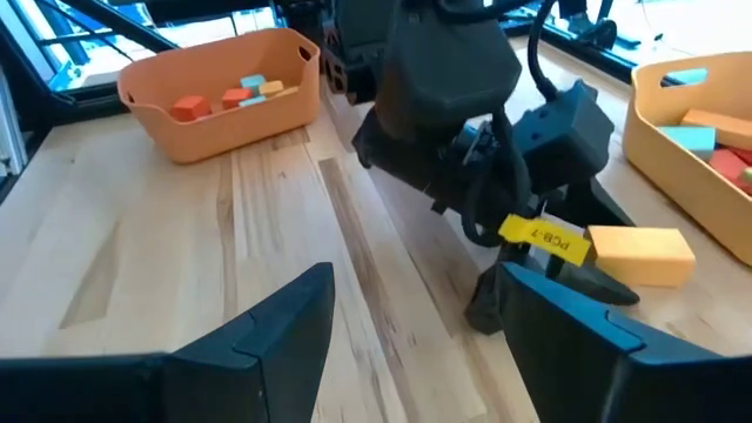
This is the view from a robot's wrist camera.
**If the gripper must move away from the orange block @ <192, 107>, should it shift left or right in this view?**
right

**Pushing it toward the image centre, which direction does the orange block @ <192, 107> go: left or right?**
right

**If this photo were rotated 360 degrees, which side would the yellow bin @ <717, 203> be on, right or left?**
right

